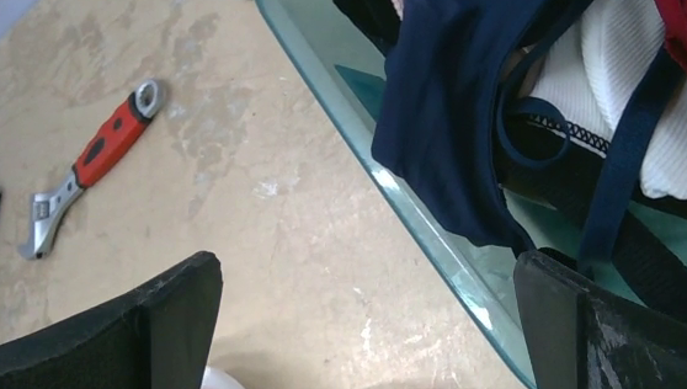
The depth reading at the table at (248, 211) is 409 millimetres.
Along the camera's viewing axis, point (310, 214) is 374 millimetres out.
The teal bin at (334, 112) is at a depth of 266 millimetres.
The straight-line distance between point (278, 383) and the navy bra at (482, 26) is 284 millimetres.
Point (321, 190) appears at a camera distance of 371 millimetres.
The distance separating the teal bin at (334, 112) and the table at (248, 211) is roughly 166 millimetres.
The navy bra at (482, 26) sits 184 millimetres from the camera.
